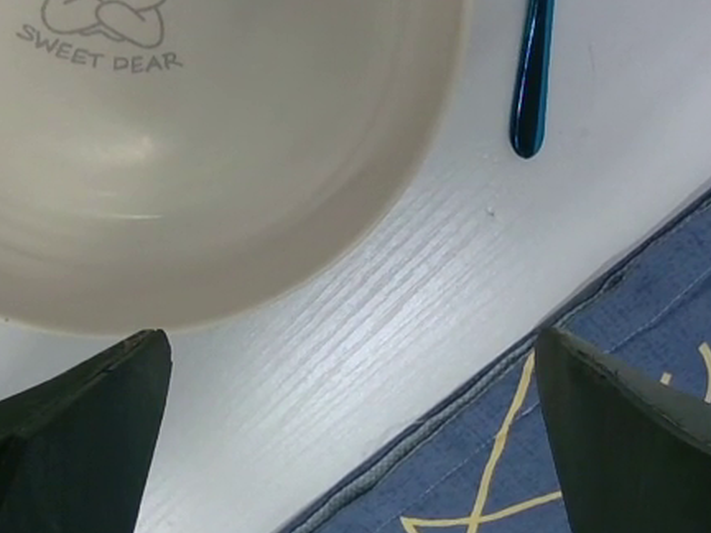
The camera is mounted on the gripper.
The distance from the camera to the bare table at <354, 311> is 22.9cm.
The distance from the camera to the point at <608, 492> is 10.8cm.
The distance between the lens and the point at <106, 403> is 11.2cm.
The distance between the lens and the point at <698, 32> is 20.6cm.
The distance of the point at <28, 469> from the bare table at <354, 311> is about 15.0cm.
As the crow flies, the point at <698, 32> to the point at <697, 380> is 13.2cm.
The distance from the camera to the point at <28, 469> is 8.6cm.
